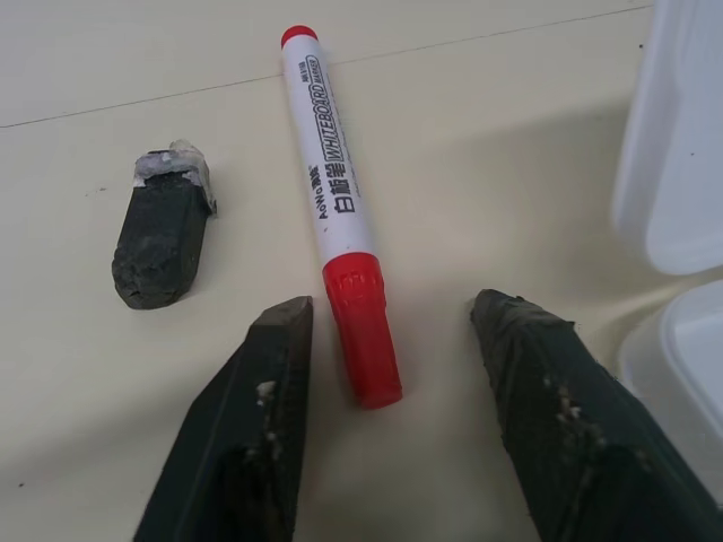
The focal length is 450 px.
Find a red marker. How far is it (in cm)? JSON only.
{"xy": [353, 273], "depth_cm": 9.8}
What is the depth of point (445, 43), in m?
0.17
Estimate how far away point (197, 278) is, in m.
0.11
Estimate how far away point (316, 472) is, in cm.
8.6
